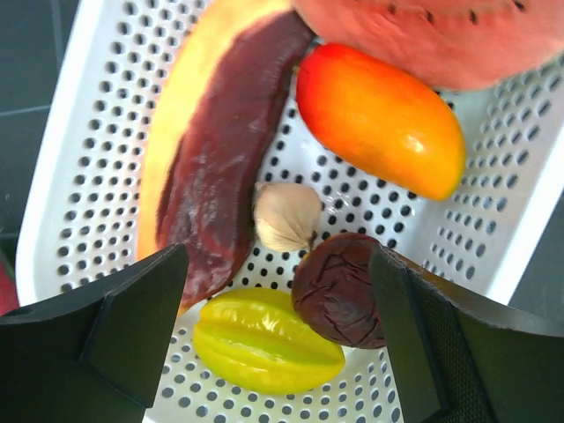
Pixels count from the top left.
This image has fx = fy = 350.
**farther from camera: the surface at (218, 217) than the surface at (85, 65)? (Y/N)**
Y

**What is the distance between the camera and the surface at (255, 210), in inches? A rough figure will do. Say it as you would aloud.**
nine inches

**Determine whether the surface at (191, 155) is positioned farther from the camera than the surface at (549, 330). (Y/N)**
Y

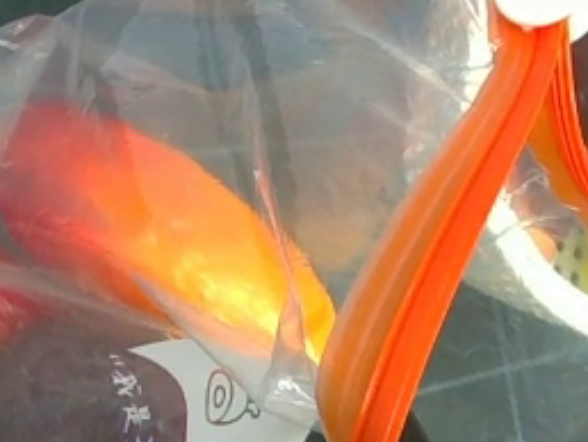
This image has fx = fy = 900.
**farther from camera: the surface at (518, 62) than the surface at (561, 404)? (Y/N)**
N

**What is the distance between the camera and the surface at (450, 345), in inches? A rough figure will do. Say it as you would aloud.**
fifteen inches

**Determine whether the surface at (393, 288) is positioned farther from the camera than the surface at (167, 228). (Y/N)**
N

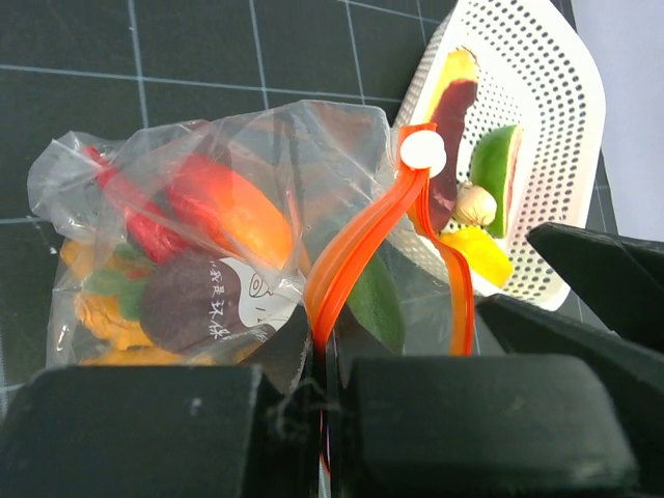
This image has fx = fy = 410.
**farther from camera: the surface at (430, 46) than the surface at (491, 54)? (Y/N)**
N

**What is the distance between the camera and the surface at (276, 57), in inches? A rough figure will do. Say it as you would aloud.**
fifteen inches

**Determine whether the surface at (597, 266) is positioned farther from the camera than the surface at (434, 404). (Y/N)**
Y

